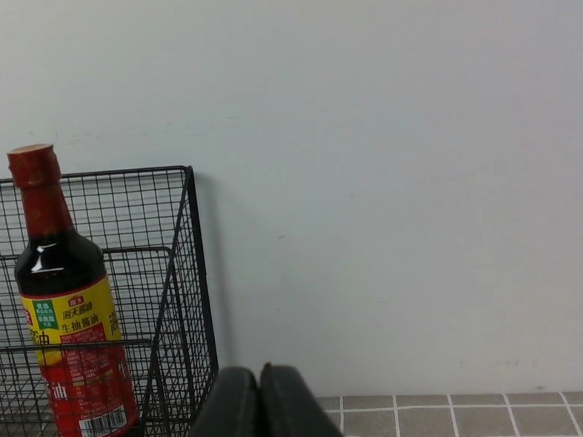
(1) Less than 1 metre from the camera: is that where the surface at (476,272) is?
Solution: yep
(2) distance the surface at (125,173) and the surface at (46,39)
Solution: Somewhere around 129 millimetres.
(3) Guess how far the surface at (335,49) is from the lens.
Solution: I'd say 546 millimetres.
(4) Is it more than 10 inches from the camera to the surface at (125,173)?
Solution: yep
